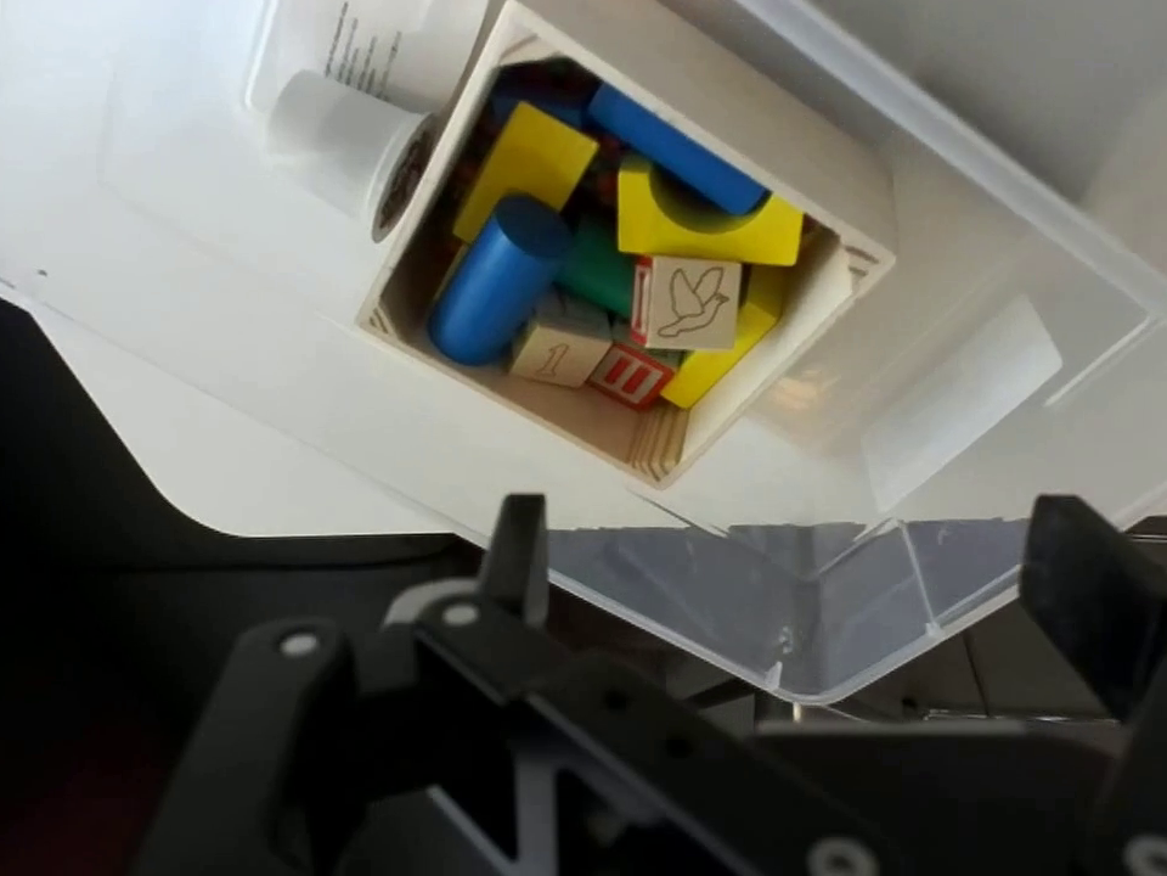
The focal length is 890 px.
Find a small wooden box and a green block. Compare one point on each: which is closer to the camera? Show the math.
Small wooden box: at (642, 50), depth ≈ 25.7 cm
Green block: at (593, 278), depth ≈ 32.1 cm
Compare the depths: 25.7 < 32.1
Answer: small wooden box
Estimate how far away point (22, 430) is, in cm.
85.9
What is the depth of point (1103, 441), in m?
0.275
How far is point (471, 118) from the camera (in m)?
0.265
